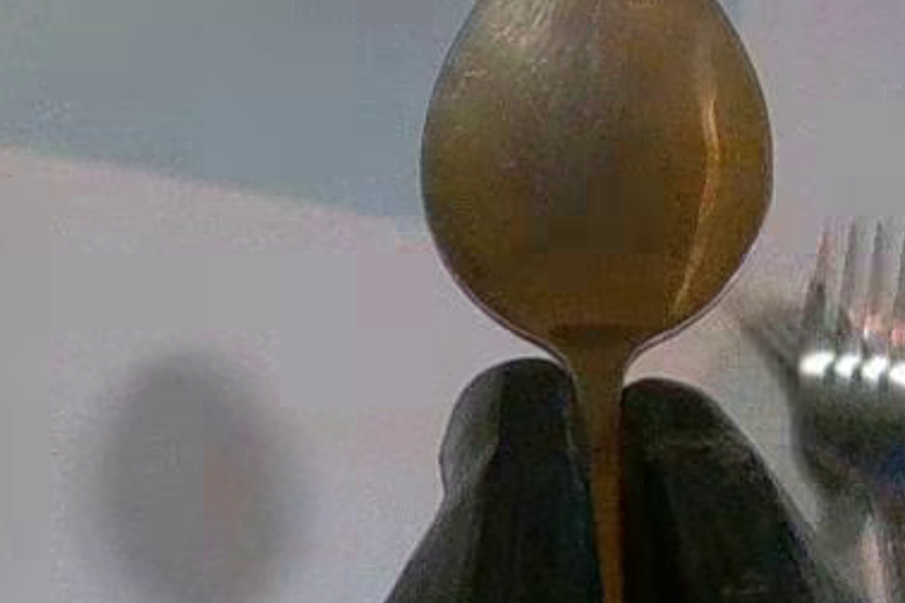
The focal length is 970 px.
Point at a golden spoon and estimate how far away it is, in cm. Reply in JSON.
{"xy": [597, 142], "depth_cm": 11.5}
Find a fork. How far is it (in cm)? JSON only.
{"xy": [870, 396], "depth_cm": 18.9}
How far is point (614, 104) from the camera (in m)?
0.116
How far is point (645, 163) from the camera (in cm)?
11.4
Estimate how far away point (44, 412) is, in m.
0.197
